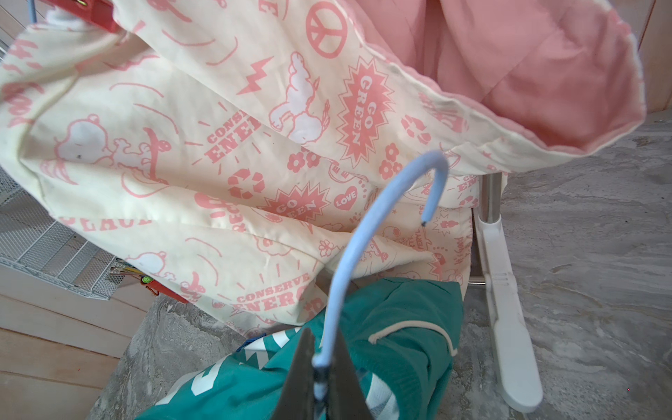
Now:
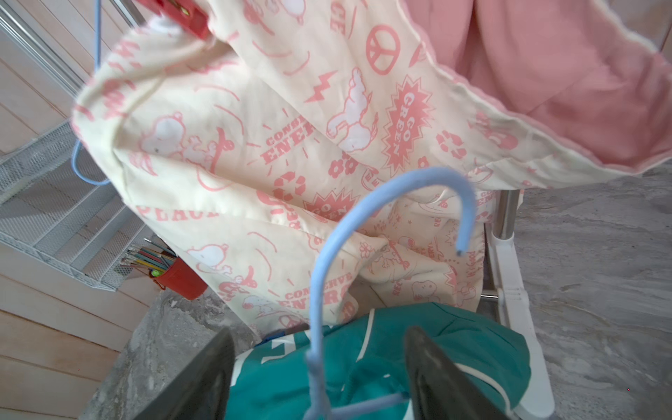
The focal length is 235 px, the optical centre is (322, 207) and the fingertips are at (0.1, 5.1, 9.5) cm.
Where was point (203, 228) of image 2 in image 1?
[136, 236]
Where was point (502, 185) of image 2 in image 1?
[471, 170]
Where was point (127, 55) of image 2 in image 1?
[24, 55]
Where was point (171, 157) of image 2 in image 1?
[96, 163]
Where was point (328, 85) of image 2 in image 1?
[264, 74]
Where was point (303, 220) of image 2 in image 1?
[249, 222]
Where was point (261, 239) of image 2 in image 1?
[202, 245]
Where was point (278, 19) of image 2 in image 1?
[195, 3]
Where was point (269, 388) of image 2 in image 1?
[243, 388]
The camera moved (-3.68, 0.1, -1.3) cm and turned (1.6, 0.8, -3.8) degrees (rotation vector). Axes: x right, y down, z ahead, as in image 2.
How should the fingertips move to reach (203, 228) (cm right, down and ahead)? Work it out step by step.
In image 1: (136, 236)
Lens distortion: small
Without the rotation = (136, 236) rotated by (-1.6, -0.8, 3.8) degrees = (128, 230)
Parallax in x = 128 − 203 = -75 px
Pixels from centre = 128 − 322 = -194 px
Depth = (focal length × move right − pixels from centre × move ahead) ÷ parallax = (235 × (-3.68) − (-194) × (-1.3)) ÷ (-75) = (-864.8 − 252.2) ÷ (-75) = -1117 ÷ (-75) = 14.9 cm
Right of the camera = (x − centre x) × depth ÷ focal length = (203 − 322) × 14.9 ÷ 235 = -7.5 cm
Down from the camera = (y − centre y) × depth ÷ focal length = (228 − 207) × 14.9 ÷ 235 = 1.3 cm
Offset = (right, down, depth) − fingertips = (-7.5, 1.3, 14.9) − (0.1, 5.1, 9.5) = (-7.6, -3.8, 5.4) cm
If I closed now, would that point be between the fingertips? no
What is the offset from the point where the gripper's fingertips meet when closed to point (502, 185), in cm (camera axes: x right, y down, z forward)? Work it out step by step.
In image 1: (471, 170)
Lens distortion: small
Without the rotation = (471, 170) rotated by (-1.6, -0.8, 3.8) degrees = (468, 187)
Parallax in x = 468 − 502 = -34 px
Pixels from centre = 468 − 322 = 146 px
Depth = (focal length × move right − pixels from centre × move ahead) ÷ parallax = (235 × (-3.68) − 146 × (-1.3)) ÷ (-34) = (-864.8 − (-189.8)) ÷ (-34) = -675 ÷ (-34) = 19.9 cm
Right of the camera ≈ 15.3 cm
Down from the camera ≈ -1.7 cm
Offset = (right, down, depth) − fingertips = (15.3, -1.7, 19.9) − (0.1, 5.1, 9.5) = (15.2, -6.8, 10.4) cm
If I closed now, would that point be between the fingertips? no
